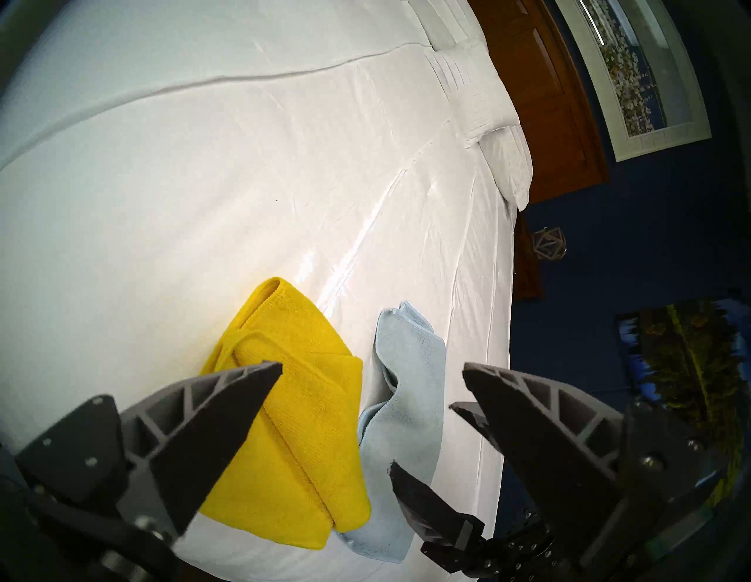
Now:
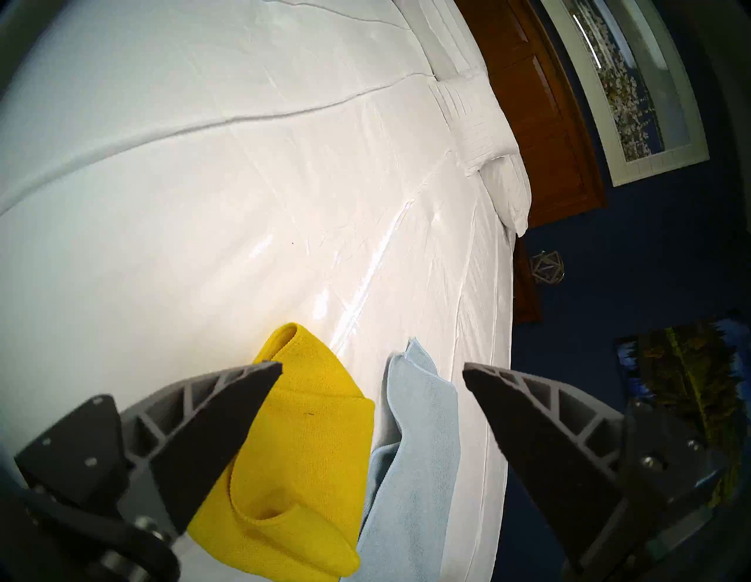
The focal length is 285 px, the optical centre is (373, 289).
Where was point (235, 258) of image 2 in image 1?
[217, 212]
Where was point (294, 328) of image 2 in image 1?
[277, 281]
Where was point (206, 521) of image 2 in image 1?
hidden
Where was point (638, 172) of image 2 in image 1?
[641, 147]
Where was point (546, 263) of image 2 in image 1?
[547, 239]
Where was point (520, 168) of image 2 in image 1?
[521, 140]
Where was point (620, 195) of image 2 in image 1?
[622, 171]
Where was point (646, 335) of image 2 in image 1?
[648, 312]
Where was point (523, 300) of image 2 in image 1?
[524, 277]
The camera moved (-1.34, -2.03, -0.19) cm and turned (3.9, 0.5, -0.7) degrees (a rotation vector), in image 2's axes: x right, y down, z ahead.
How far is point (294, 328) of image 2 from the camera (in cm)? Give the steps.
Match in image 1: (277, 281)
Lens distortion: small
Without the rotation = (277, 281) rotated by (-3.9, -0.5, 0.7) degrees = (274, 299)
Disparity in y = 299 - 328 = -29 px
Pixels from centre = 299 - 289 = 10 px
Depth = (focal length * move down - pixels from centre * move ahead) / disparity = (285 * (-2.03) - 10 * (-0.19)) / (-29) = (-578.55 - (-1.9)) / (-29) = -576.65 / (-29) = 19.9 cm
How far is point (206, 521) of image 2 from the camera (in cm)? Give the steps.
Match in image 1: hidden, so can't triangulate
Depth: about 11.8 cm
